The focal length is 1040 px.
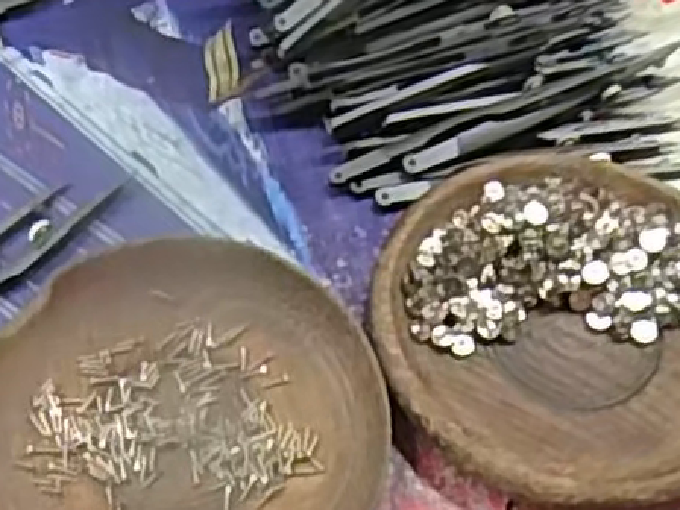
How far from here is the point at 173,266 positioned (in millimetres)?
310

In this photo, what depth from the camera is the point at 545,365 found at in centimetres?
30.2

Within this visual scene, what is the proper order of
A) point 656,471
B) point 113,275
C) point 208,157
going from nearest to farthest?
point 656,471, point 113,275, point 208,157

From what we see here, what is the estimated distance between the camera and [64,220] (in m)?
0.33

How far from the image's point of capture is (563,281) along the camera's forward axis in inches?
12.12

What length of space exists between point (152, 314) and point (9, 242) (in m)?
0.05

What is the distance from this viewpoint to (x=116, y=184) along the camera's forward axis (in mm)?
337

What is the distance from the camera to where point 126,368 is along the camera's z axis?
0.979ft

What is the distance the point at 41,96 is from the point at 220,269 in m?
0.10

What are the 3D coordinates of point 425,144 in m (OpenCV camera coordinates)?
(0.028, -0.035, 0.334)

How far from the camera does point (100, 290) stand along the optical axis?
307 millimetres

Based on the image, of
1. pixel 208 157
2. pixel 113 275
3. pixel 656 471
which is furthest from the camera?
pixel 208 157

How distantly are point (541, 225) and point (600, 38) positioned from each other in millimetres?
80

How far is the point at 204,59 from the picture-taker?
365mm

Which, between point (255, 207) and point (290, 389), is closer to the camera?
point (290, 389)

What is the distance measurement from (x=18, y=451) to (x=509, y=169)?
16.7cm

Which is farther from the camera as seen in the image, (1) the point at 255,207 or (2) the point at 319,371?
(1) the point at 255,207

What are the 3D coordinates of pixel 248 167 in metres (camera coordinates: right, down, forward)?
(-0.030, -0.029, 0.343)

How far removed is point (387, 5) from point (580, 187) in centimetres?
8.9

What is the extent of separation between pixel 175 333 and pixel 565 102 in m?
0.15

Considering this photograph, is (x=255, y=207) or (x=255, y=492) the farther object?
(x=255, y=207)

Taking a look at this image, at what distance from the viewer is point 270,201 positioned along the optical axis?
0.34 meters

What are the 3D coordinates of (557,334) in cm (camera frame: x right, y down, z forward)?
(6.4, 2.4, 30.7)
